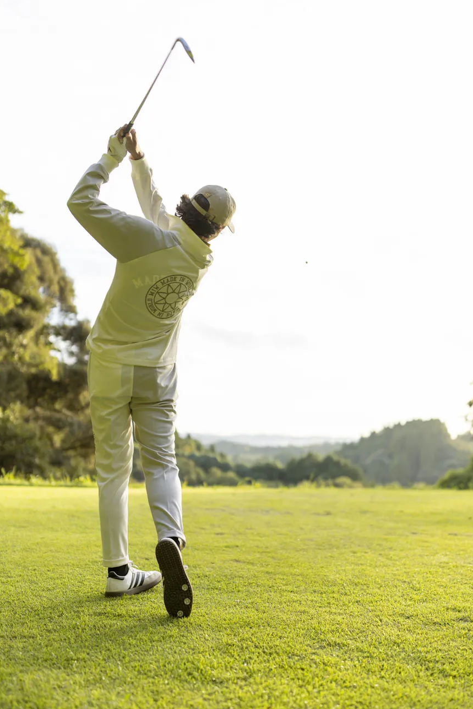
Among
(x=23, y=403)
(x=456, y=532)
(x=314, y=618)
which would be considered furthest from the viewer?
(x=23, y=403)

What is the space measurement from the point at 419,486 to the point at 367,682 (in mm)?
14835

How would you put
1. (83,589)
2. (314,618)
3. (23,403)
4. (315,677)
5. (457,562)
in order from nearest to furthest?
(315,677) → (314,618) → (83,589) → (457,562) → (23,403)

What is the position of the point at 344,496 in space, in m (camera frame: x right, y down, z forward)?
(1.45, 1.91, 7.34)

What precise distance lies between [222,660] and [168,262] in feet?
5.36

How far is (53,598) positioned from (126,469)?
652 mm

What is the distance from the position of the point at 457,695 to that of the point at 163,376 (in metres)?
1.76

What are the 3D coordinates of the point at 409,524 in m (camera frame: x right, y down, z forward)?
(1.48, 1.46, 4.67)

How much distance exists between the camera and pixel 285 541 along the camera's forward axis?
3.70 m

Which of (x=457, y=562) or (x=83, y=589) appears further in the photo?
(x=457, y=562)

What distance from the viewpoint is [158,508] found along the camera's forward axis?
2499 mm

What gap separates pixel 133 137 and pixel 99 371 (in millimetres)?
1168

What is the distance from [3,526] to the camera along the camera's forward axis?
3.78 meters

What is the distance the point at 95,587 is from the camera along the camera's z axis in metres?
2.51

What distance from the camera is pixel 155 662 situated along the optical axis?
5.48ft

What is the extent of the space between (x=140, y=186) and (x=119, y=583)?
6.51 feet

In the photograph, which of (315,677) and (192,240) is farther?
(192,240)

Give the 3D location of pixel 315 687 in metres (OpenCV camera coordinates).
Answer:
(0.22, 0.94, 1.52)

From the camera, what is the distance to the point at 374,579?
8.82 feet

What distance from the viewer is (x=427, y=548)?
3.51m

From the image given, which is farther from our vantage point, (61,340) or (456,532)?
(61,340)

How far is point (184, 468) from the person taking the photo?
26.1 meters

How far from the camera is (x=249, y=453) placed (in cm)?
6164
